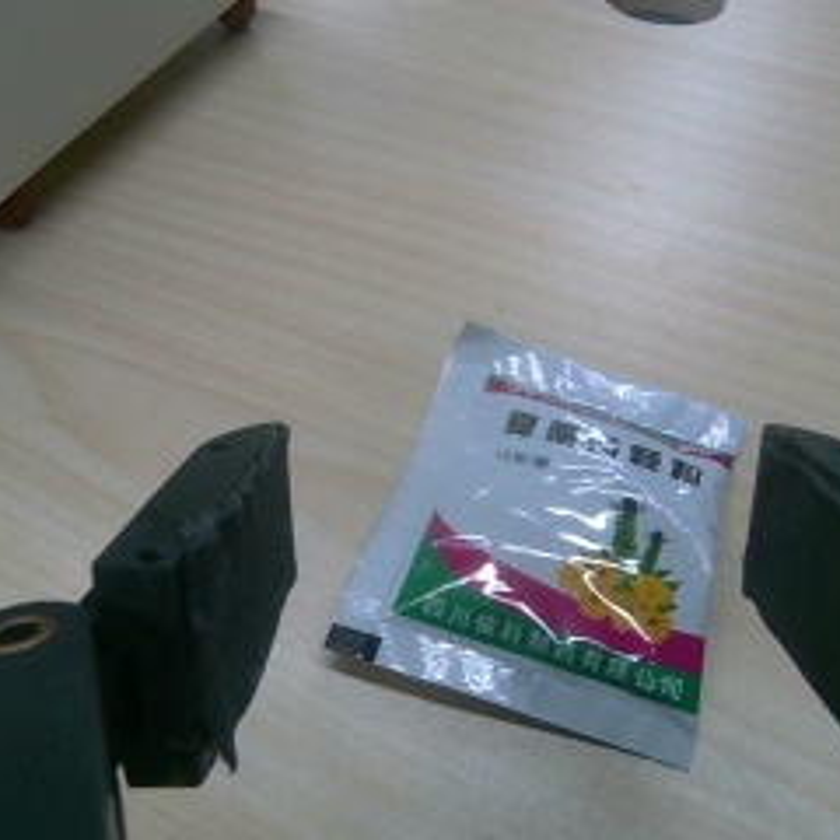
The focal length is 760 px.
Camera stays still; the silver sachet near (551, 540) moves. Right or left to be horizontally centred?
Left
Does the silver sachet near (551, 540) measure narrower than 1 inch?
No
